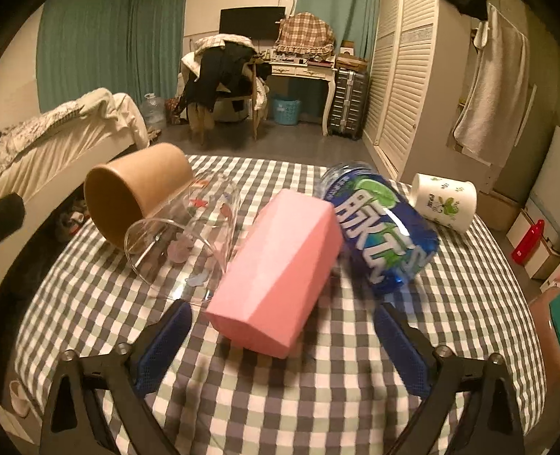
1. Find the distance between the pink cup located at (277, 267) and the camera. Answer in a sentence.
That's 4.5 inches.
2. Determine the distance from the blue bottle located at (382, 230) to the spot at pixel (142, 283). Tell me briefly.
Around 7.4 inches.
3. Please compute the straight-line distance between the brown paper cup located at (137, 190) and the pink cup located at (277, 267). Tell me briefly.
Looks like 4.4 inches.
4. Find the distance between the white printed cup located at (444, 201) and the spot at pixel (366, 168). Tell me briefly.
Estimated: 4.9 inches.
